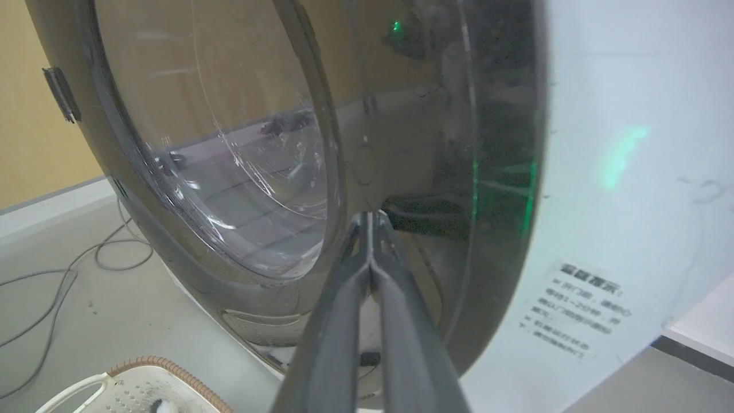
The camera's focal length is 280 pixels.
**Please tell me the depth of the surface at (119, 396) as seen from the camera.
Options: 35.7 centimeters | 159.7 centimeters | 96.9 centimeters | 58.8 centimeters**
35.7 centimeters

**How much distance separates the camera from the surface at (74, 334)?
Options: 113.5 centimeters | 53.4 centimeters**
53.4 centimeters

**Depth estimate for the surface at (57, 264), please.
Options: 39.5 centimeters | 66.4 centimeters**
66.4 centimeters

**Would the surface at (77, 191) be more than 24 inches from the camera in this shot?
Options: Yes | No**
Yes

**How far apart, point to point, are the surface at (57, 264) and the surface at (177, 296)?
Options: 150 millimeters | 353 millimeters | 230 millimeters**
353 millimeters

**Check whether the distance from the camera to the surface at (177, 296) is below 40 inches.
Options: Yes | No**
Yes

